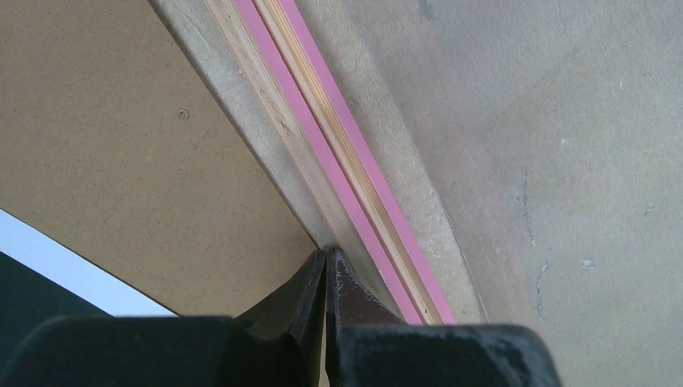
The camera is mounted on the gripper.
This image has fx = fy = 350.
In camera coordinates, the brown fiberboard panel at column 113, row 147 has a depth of 0.13 meters.
